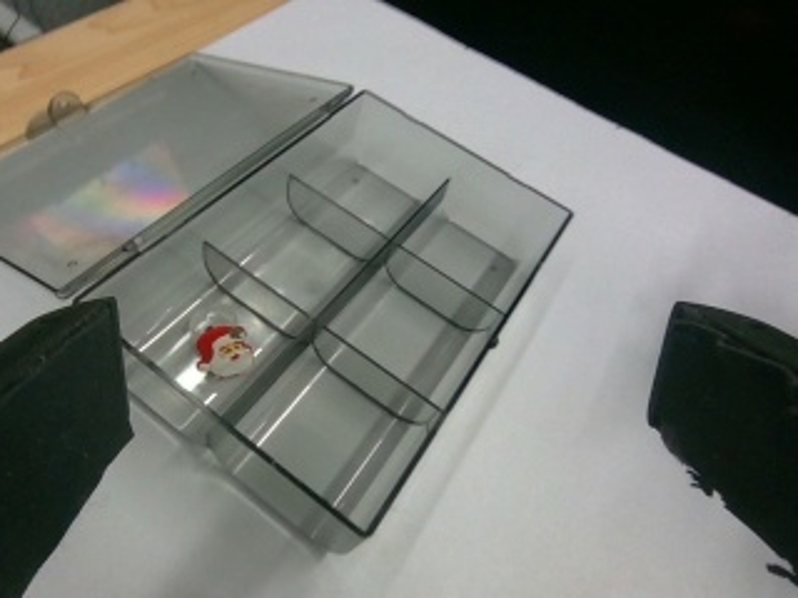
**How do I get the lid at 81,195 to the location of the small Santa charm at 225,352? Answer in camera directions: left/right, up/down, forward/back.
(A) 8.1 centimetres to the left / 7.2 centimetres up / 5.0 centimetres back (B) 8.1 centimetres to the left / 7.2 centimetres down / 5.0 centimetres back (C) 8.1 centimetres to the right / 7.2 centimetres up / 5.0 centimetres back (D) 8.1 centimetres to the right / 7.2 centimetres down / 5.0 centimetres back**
(D)

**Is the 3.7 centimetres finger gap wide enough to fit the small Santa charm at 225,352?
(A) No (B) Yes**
(B)

